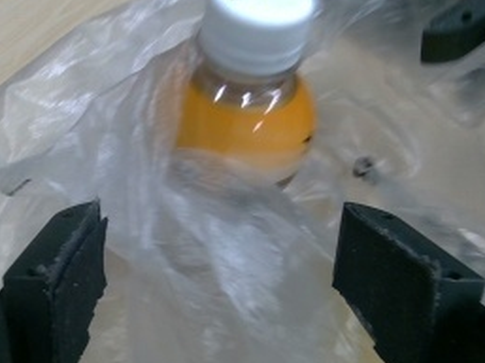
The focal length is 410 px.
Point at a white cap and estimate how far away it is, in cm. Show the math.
Pixel: (261, 12)
Endpoints: (202, 27), (310, 27)
Span in pixels = 310 − 202 = 108 px
True span ≈ 2.8 cm
Depth = focal length × true span / span in pixels = 410 × 2.8 / 108 = 10.6 cm
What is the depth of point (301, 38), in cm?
10.7
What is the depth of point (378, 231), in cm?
8.6
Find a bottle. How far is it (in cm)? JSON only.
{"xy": [248, 121], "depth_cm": 12.2}
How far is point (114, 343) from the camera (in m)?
0.209
